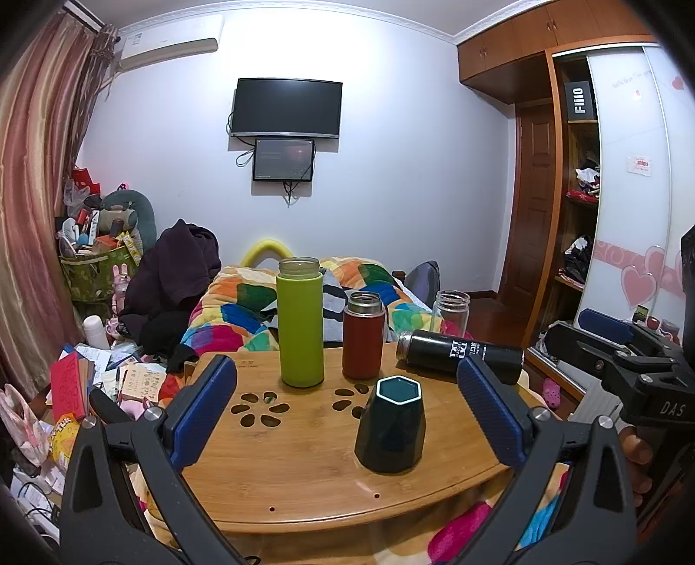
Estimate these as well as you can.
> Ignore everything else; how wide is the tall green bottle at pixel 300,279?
6.0 centimetres or so.
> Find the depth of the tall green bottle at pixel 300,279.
Approximately 32.8 centimetres.
